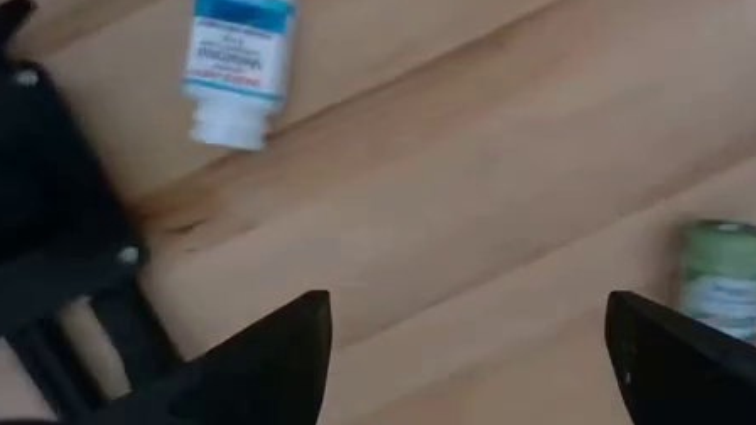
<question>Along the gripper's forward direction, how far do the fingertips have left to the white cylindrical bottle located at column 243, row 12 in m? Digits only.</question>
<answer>0.197</answer>
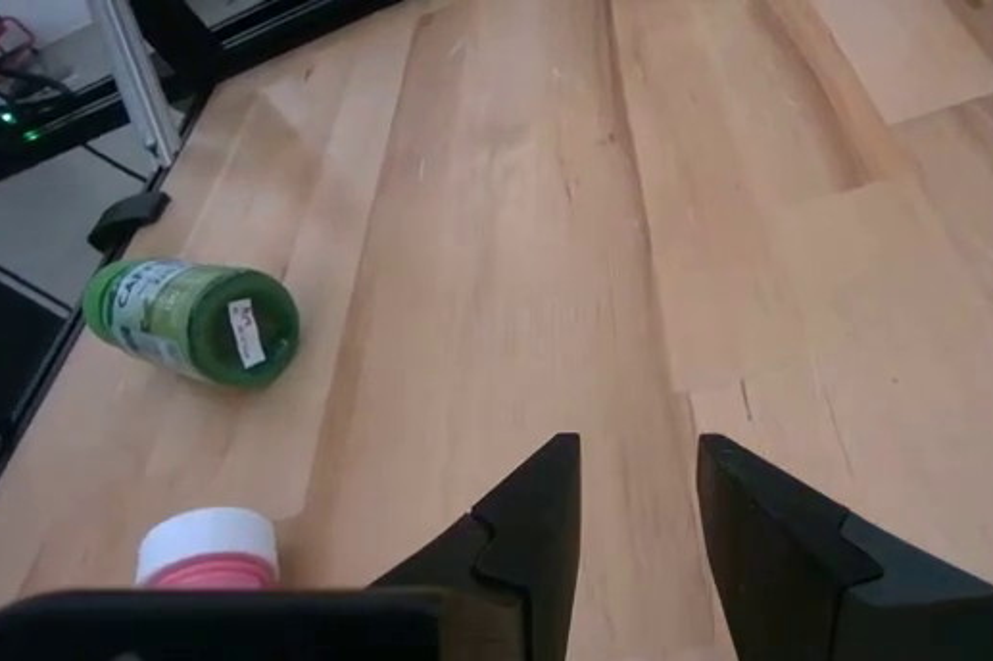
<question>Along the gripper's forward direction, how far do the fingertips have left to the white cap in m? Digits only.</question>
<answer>0.060</answer>
